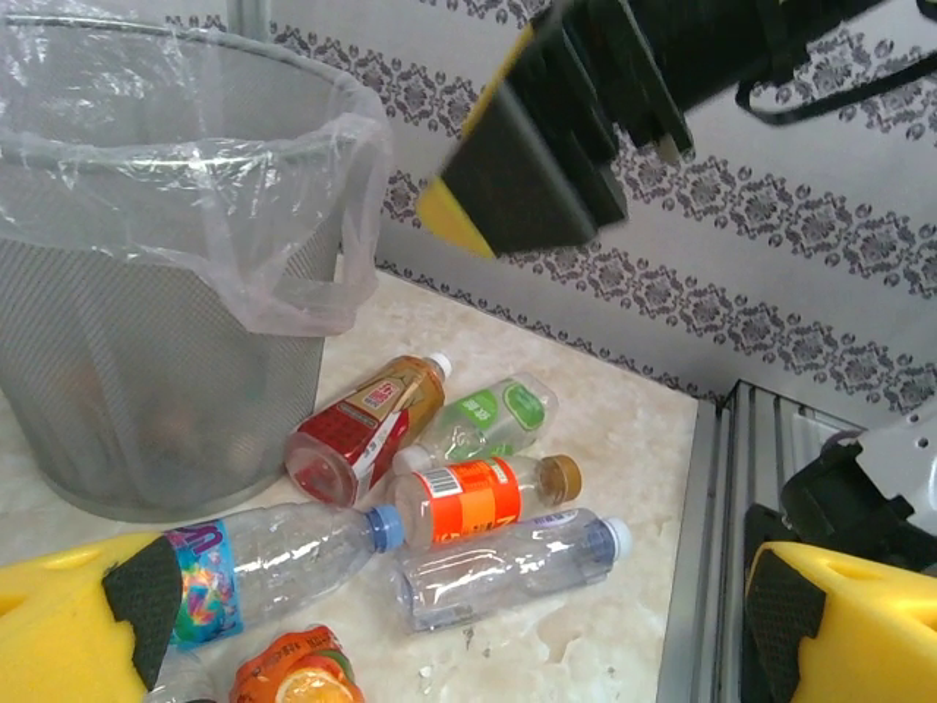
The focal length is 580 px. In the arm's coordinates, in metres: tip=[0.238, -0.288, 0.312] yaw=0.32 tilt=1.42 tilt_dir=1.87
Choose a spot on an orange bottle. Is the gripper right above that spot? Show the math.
Orange bottle: pixel (340, 450)
Where the gripper would land: below the picture
Error right in the picture ~ -0.047 m
Error up in the picture ~ 0.245 m
Picture right, in the arm's axes = (cos(yaw), sin(yaw)) = (cos(0.32), sin(0.32)) = (0.949, 0.315)
Picture up, in the arm's axes = (-sin(yaw), cos(yaw)) = (-0.315, 0.949)
Move = error right * picture right + error up * picture up = -0.047 * (0.949, 0.315) + 0.245 * (-0.315, 0.949) = (-0.122, 0.218) m
New position = tip + move = (0.238, -0.288) + (-0.122, 0.218) = (0.116, -0.070) m
Distance to move = sqrt((-0.122)**2 + 0.218**2) = 0.250 m
Lined up (within 0.02 m)? 0.250 >= 0.02, so no
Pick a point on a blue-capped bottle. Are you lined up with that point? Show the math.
Blue-capped bottle: pixel (454, 585)
Where the gripper would land: below the picture
Error right in the picture ~ 0.043 m
Error up in the picture ~ 0.168 m
Picture right, in the arm's axes = (cos(yaw), sin(yaw)) = (cos(0.32), sin(0.32)) = (0.949, 0.315)
Picture up, in the arm's axes = (-sin(yaw), cos(yaw)) = (-0.315, 0.949)
Move = error right * picture right + error up * picture up = 0.043 * (0.949, 0.315) + 0.168 * (-0.315, 0.949) = (-0.012, 0.173) m
New position = tip + move = (0.238, -0.288) + (-0.012, 0.173) = (0.226, -0.115) m
Distance to move = sqrt((-0.012)**2 + 0.173**2) = 0.173 m
Lined up (within 0.02 m)? 0.173 >= 0.02, so no
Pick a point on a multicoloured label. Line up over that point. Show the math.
Multicoloured label: pixel (210, 611)
Where the gripper would land: below the picture
Error right in the picture ~ -0.096 m
Error up in the picture ~ 0.123 m
Picture right, in the arm's axes = (cos(yaw), sin(yaw)) = (cos(0.32), sin(0.32)) = (0.949, 0.315)
Picture up, in the arm's axes = (-sin(yaw), cos(yaw)) = (-0.315, 0.949)
Move = error right * picture right + error up * picture up = -0.096 * (0.949, 0.315) + 0.123 * (-0.315, 0.949) = (-0.130, 0.086) m
New position = tip + move = (0.238, -0.288) + (-0.130, 0.086) = (0.108, -0.202) m
Distance to move = sqrt((-0.130)**2 + 0.086**2) = 0.156 m
Lined up to begin with (within 0.02 m)? 0.156 >= 0.02, so no
